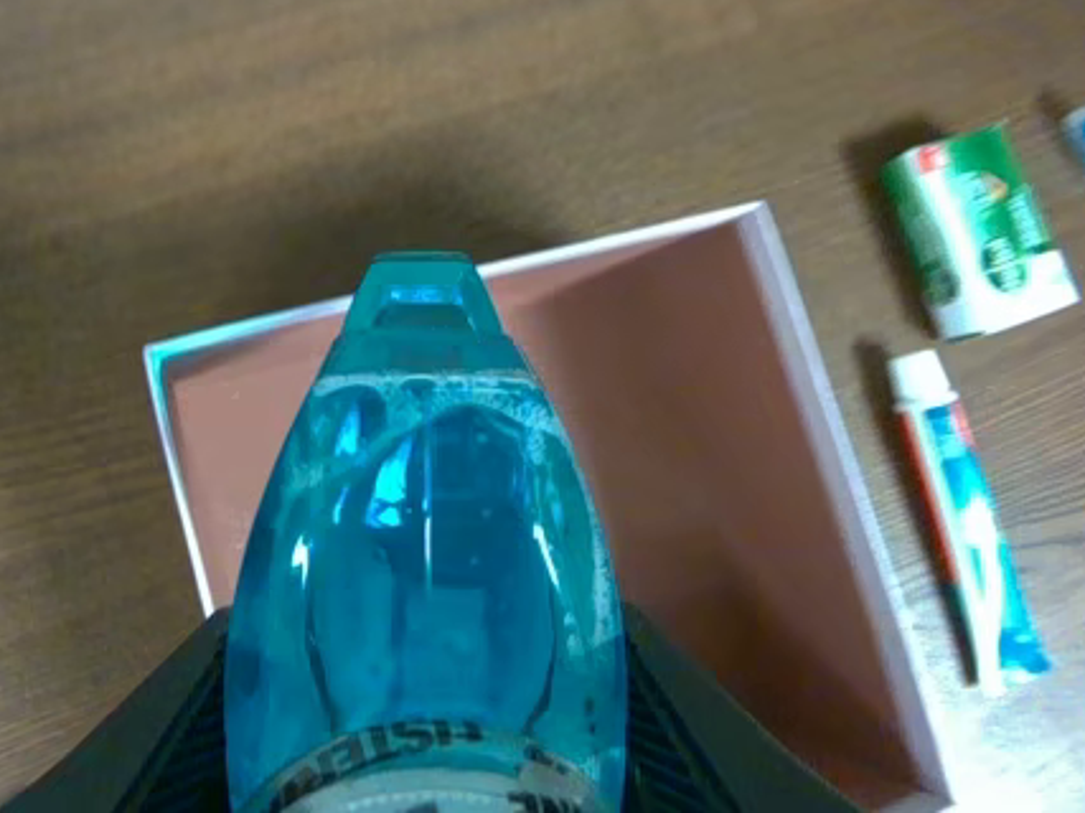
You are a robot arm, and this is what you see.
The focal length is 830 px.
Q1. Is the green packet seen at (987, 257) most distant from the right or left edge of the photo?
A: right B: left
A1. B

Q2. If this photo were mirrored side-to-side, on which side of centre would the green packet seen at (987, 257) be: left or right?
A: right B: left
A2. B

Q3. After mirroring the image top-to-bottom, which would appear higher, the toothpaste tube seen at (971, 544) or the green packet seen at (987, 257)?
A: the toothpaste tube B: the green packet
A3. A

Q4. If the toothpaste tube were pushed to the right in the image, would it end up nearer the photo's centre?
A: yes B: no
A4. B

